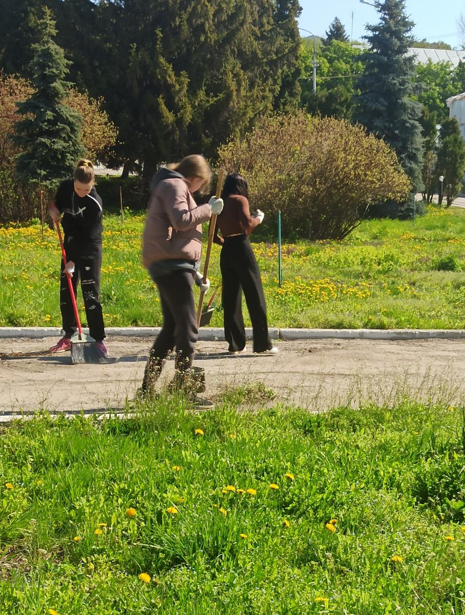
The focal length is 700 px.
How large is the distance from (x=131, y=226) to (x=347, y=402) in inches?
666

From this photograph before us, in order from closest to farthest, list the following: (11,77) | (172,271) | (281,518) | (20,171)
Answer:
(281,518)
(172,271)
(20,171)
(11,77)

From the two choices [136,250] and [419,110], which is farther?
[419,110]

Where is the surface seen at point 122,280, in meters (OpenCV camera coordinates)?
(-1.75, -0.44, 11.09)

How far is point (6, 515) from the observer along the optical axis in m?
3.40

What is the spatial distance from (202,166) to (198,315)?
2.32 meters

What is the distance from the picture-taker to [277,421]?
16.2ft

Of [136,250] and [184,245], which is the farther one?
[136,250]

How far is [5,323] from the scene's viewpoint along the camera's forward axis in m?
8.90

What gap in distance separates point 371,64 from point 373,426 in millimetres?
33653

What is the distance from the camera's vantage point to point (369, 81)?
3500cm

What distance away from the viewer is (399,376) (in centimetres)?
677

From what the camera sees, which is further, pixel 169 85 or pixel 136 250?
pixel 169 85

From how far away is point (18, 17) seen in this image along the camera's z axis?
30.5 meters

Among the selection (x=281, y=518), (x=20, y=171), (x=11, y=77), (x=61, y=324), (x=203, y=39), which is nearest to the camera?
(x=281, y=518)

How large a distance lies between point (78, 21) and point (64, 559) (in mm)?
30834

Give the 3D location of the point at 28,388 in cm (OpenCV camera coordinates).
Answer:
(-182, 72, 625)

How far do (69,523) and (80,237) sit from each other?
452 centimetres

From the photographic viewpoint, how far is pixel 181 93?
29.6m

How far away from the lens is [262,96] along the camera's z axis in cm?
3325

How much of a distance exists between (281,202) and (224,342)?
11.4m

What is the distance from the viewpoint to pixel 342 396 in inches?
240

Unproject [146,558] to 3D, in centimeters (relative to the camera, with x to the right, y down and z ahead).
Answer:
(-39, 115, 319)
